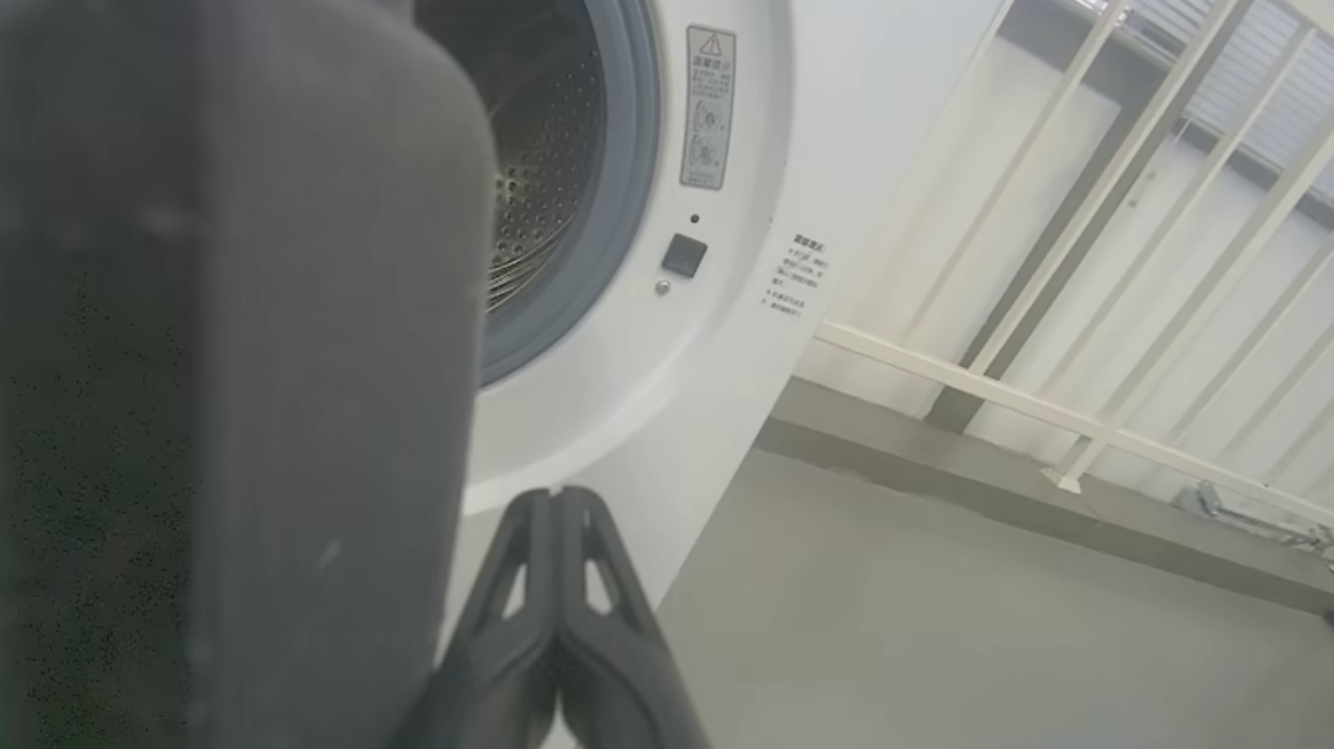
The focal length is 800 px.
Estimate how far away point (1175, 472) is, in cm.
155.9
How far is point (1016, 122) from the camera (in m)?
1.303
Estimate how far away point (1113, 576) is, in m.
1.418
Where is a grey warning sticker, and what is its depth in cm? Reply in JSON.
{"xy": [708, 97], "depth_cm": 41.1}
